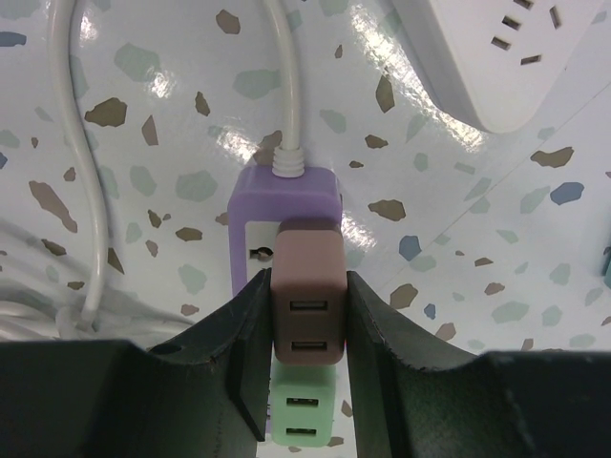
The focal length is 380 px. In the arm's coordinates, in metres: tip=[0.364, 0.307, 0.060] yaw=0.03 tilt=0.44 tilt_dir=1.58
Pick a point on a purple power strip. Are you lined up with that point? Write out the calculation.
Purple power strip: at (263, 196)
Spot straight below the gripper: (309, 279)
Offset right in the picture ≈ -0.018 m
Offset up in the picture ≈ 0.029 m
Picture right, in the arm's axes = (cos(yaw), sin(yaw)) = (cos(0.03), sin(0.03)) = (1.000, 0.030)
Picture up, in the arm's axes = (-sin(yaw), cos(yaw)) = (-0.030, 1.000)
Move = offset right · picture right + offset up · picture up = -0.018 · (1.000, 0.030) + 0.029 · (-0.030, 1.000) = (-0.019, 0.028) m
Goal = tip + move = (0.364, 0.307) + (-0.019, 0.028) = (0.345, 0.335) m
Length of the move = √((-0.019)² + 0.028²) = 0.034 m
Lined up (within 0.02 m)? 0.034 ≥ 0.02, so no
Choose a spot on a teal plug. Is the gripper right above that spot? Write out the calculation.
Teal plug: at (302, 403)
Spot straight below the gripper: (309, 279)
Offset right in the picture ≈ -0.003 m
Offset up in the picture ≈ -0.045 m
Picture right, in the arm's axes = (cos(yaw), sin(yaw)) = (cos(0.03), sin(0.03)) = (1.000, 0.030)
Picture up, in the arm's axes = (-sin(yaw), cos(yaw)) = (-0.030, 1.000)
Move = offset right · picture right + offset up · picture up = -0.003 · (1.000, 0.030) + (-0.045) · (-0.030, 1.000) = (-0.002, -0.045) m
Goal = tip + move = (0.364, 0.307) + (-0.002, -0.045) = (0.362, 0.262) m
Length of the move = √((-0.002)² + (-0.045)²) = 0.045 m
Lined up (within 0.02 m)? 0.045 ≥ 0.02, so no
